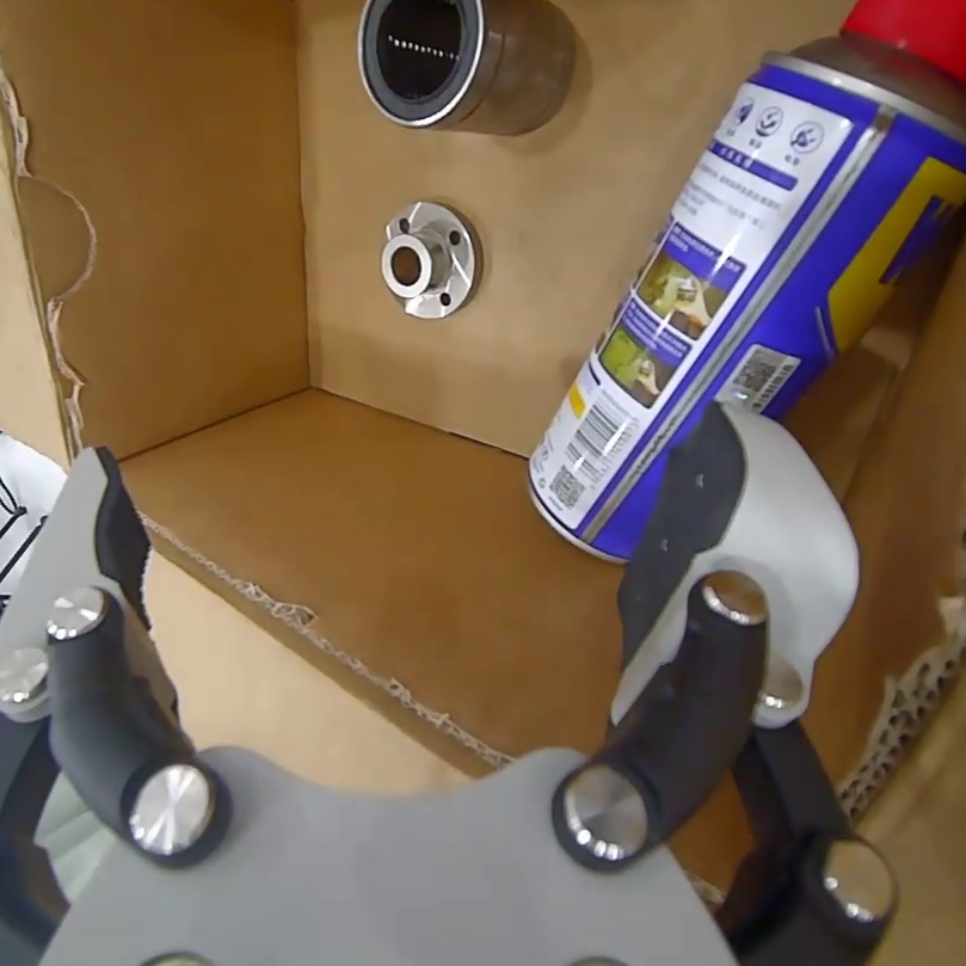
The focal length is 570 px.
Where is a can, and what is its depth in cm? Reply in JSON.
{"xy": [781, 252], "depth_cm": 14.3}
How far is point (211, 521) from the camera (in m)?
0.236
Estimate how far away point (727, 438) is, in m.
0.092
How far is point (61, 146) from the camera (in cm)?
21.3
